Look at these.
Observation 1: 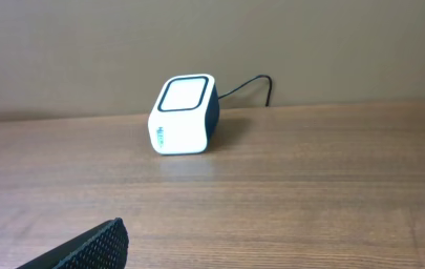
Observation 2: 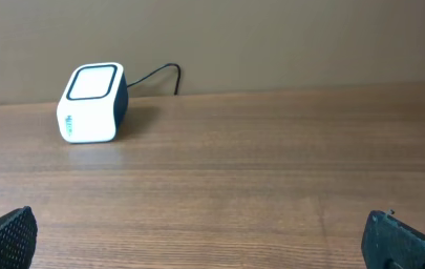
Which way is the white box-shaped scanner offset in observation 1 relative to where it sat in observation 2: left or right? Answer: right
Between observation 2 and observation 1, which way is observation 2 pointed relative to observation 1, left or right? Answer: right
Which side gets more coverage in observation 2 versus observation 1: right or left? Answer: right
